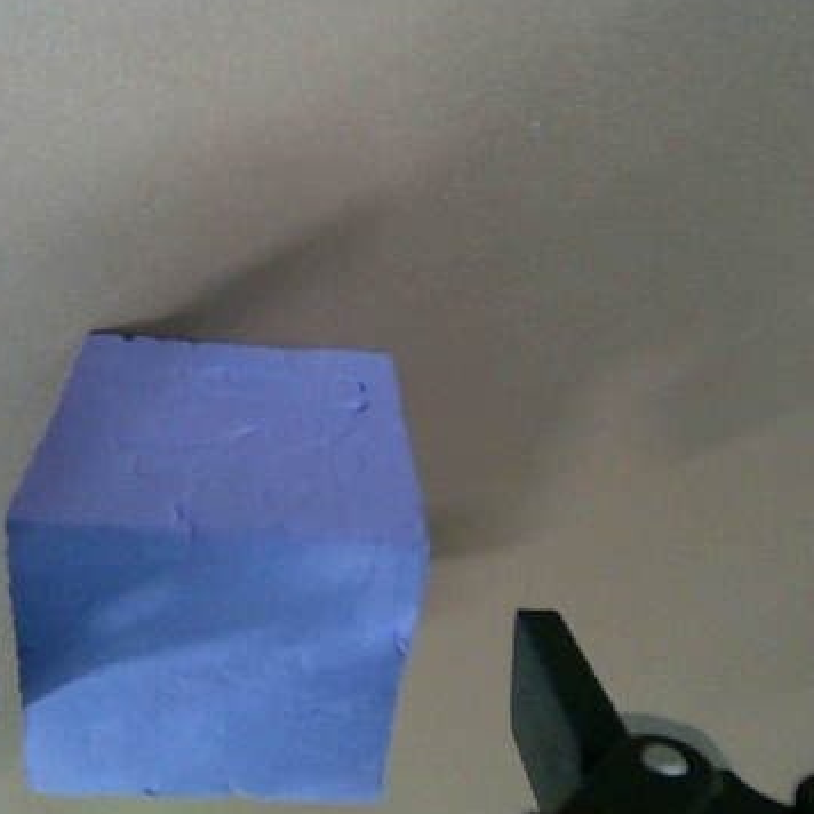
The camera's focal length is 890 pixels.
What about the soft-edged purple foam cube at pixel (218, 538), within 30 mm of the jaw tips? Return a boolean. false
